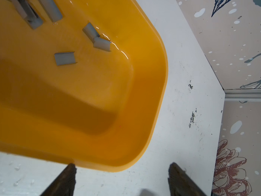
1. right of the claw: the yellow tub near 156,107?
Yes.
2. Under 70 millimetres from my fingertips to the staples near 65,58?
No.
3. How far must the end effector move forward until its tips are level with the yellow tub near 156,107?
The yellow tub near 156,107: 83 millimetres.
